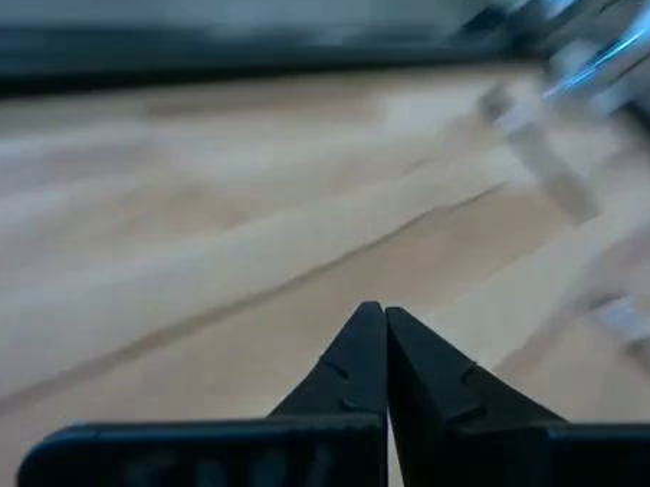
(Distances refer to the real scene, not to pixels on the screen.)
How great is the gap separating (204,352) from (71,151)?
11.7cm

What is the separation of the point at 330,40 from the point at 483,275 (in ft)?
0.669

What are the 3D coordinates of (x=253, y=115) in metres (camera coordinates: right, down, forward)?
(-0.043, -0.079, 0.288)

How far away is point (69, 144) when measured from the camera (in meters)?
0.227

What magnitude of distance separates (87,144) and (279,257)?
0.108 metres

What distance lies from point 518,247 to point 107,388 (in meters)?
0.268

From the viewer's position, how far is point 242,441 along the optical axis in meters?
0.036

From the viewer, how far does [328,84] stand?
0.338m

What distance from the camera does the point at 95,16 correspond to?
0.933ft

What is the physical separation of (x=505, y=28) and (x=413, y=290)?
15.33 inches

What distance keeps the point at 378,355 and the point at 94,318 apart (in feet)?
0.491

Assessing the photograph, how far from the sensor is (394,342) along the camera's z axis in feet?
0.279

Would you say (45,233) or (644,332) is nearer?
(45,233)

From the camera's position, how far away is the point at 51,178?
214 mm

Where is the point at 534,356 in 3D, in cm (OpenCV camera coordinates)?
(12.5, 6.8, 27.2)

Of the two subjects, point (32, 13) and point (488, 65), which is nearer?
point (32, 13)

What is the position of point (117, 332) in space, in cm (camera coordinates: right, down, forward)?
(-8.3, 3.6, 18.9)

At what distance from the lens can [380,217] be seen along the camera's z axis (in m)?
0.285

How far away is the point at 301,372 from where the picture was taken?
210mm

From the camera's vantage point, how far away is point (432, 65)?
16.30 inches

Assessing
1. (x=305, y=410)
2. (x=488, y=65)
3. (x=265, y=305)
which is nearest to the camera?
(x=305, y=410)

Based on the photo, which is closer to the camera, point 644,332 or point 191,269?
point 191,269

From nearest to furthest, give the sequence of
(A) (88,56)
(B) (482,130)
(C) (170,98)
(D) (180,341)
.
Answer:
(D) (180,341), (A) (88,56), (C) (170,98), (B) (482,130)
